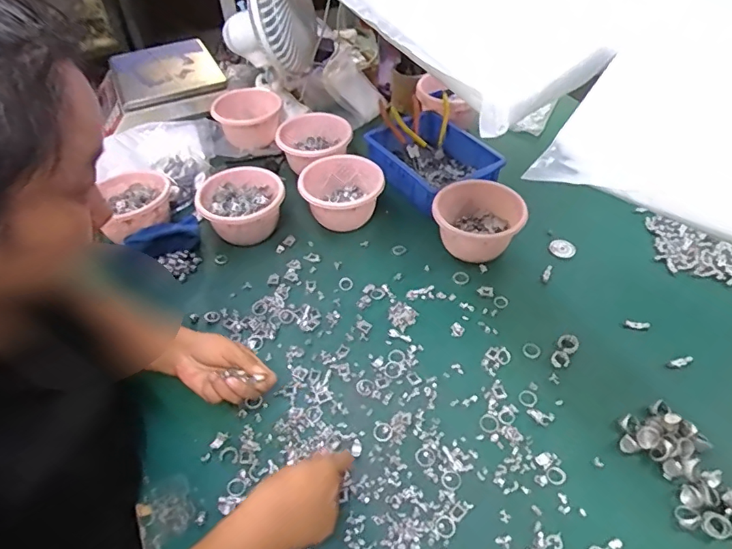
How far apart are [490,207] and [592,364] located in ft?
1.030

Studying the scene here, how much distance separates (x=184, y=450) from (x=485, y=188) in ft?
1.997

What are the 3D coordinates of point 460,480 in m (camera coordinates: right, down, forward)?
(0.113, 0.247, 0.606)

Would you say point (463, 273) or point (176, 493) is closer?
point (176, 493)

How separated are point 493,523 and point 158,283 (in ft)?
1.975

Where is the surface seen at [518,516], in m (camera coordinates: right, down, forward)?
(0.174, 0.275, 0.577)

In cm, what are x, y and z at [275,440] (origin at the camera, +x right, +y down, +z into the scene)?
(-11.5, 21.2, 64.6)

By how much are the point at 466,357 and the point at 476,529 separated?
232 mm

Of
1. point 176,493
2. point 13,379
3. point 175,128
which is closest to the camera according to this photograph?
point 13,379

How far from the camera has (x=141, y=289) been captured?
0.799 m

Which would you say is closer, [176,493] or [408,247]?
[176,493]

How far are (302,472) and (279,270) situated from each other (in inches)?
15.95

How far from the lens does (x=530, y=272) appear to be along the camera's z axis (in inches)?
32.85

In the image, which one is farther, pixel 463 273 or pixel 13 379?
pixel 463 273

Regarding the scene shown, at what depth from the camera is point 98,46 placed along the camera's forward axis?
1.732m

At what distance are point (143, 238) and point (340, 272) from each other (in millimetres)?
330

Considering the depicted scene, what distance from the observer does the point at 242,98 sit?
106.6 centimetres

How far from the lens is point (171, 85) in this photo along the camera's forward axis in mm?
1075

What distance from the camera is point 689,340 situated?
29.10 inches

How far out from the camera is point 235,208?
0.857 metres

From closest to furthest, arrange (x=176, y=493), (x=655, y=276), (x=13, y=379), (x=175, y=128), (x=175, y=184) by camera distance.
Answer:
1. (x=13, y=379)
2. (x=176, y=493)
3. (x=655, y=276)
4. (x=175, y=184)
5. (x=175, y=128)

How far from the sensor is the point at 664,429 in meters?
0.626

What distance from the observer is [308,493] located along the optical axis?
48.4 cm
